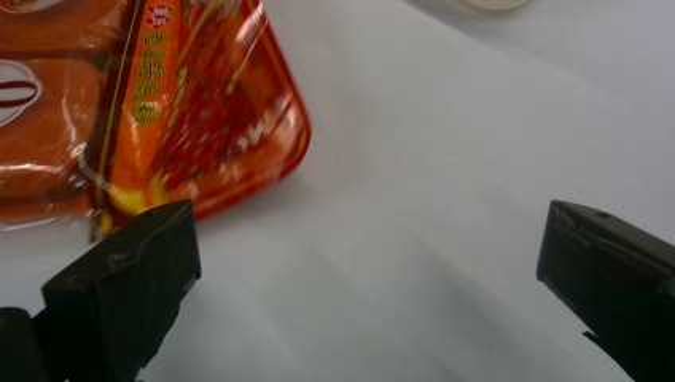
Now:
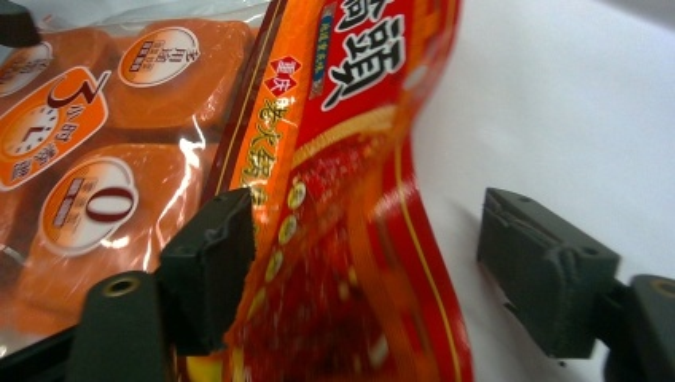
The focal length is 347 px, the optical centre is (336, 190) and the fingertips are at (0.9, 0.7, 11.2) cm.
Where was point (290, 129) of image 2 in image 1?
[171, 50]
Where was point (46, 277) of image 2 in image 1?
out of view
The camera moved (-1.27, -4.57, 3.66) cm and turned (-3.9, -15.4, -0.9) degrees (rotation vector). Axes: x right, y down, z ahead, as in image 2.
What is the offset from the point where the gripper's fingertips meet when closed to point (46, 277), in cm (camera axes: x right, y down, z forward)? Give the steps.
In image 1: out of view, so can't triangulate
Depth: about 11.2 cm
Right of the camera = (x - centre x) * depth / focal length = (46 - 336) * 11.2 / 347 = -9.4 cm
Down from the camera = (y - centre y) * depth / focal length = (277 - 190) * 11.2 / 347 = 2.8 cm
Offset = (right, down, depth) - fingertips = (-9.4, 2.8, 11.2) - (0.9, 0.7, 11.2) = (-10.3, 2.1, 0.0) cm
Between the fingers? no
